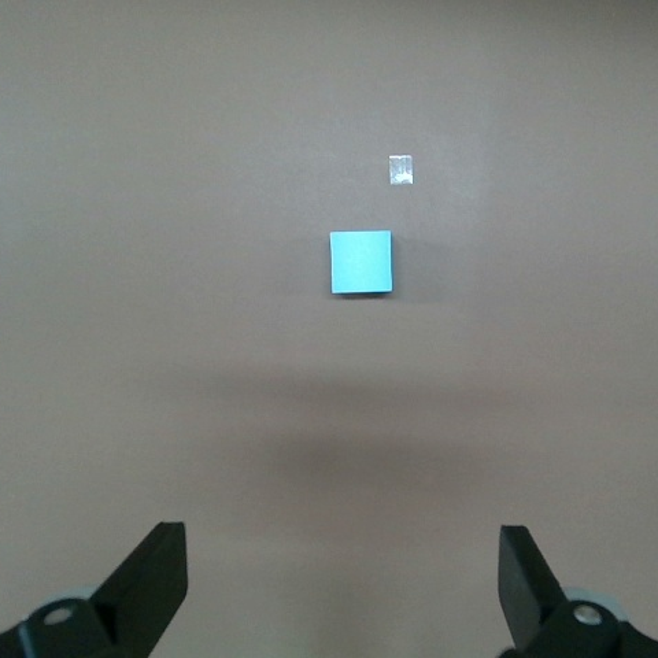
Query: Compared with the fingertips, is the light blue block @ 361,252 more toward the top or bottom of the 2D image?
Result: top
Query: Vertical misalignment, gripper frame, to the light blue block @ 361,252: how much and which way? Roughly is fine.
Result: up 11 centimeters
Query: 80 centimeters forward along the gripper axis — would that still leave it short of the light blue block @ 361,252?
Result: no
